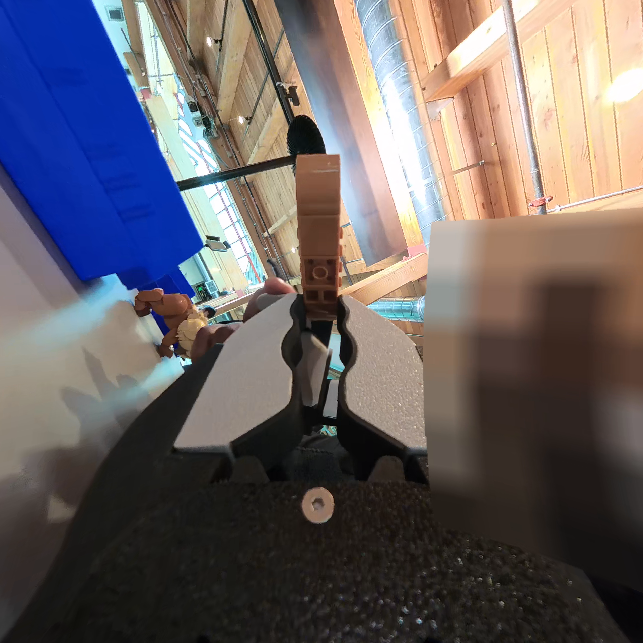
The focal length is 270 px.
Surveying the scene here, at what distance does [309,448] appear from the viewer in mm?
353

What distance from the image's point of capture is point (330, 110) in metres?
2.169

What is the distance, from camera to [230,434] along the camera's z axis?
64mm

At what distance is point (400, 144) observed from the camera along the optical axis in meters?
1.898

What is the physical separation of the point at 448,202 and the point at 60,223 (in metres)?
2.213

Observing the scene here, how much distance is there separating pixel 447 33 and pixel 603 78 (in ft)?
3.939

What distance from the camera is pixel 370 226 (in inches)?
94.52

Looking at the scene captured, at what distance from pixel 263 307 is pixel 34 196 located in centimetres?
19.1

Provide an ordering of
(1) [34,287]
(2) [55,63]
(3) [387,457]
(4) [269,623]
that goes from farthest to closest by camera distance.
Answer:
1. (2) [55,63]
2. (1) [34,287]
3. (3) [387,457]
4. (4) [269,623]

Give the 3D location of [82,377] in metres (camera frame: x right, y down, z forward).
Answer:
(-0.130, 0.031, 0.146)

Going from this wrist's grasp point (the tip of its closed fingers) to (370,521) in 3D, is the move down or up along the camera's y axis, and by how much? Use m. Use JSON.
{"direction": "down", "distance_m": 0.046}

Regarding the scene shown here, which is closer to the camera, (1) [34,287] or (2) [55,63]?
(1) [34,287]

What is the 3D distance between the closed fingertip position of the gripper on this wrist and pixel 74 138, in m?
0.228

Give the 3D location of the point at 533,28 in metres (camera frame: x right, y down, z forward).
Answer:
(1.273, -1.758, 1.619)

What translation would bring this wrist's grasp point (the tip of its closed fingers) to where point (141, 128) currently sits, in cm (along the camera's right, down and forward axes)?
(-14.1, -14.1, 7.0)

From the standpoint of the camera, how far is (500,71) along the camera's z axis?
6.359 ft

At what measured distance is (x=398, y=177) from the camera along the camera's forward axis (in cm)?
233.0

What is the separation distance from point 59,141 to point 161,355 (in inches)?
11.45

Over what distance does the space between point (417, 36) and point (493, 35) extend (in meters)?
1.001

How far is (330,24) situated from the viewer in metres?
2.145

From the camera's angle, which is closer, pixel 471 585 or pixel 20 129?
pixel 471 585

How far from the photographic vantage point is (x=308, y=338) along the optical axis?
135 mm

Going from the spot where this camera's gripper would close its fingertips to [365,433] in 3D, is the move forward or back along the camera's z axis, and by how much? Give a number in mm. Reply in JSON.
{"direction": "back", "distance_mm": 76}

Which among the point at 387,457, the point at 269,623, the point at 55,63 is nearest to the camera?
the point at 269,623

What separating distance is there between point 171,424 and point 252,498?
3.0cm

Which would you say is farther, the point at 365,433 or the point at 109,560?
the point at 365,433

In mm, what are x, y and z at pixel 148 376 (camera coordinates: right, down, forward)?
(-179, 57, 278)
